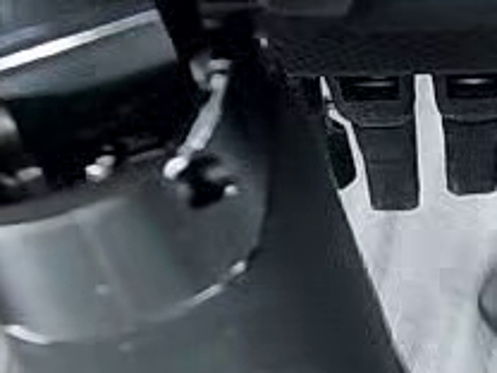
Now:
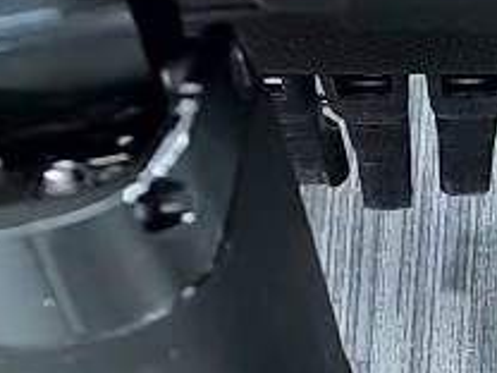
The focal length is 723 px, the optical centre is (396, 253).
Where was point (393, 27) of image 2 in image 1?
on the gripper
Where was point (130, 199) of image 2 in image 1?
moved
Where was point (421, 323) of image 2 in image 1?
hidden
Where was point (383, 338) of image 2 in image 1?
hidden
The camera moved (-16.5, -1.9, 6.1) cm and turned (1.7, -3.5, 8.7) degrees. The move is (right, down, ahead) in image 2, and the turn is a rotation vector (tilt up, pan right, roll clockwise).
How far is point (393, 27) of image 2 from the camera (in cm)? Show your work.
Same point in image 1: it moves with the camera, so can't triangulate
Depth ≈ 7.2 cm
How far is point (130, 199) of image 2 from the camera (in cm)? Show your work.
Same point in image 1: it moved, so can't triangulate
Depth ≈ 5.7 cm
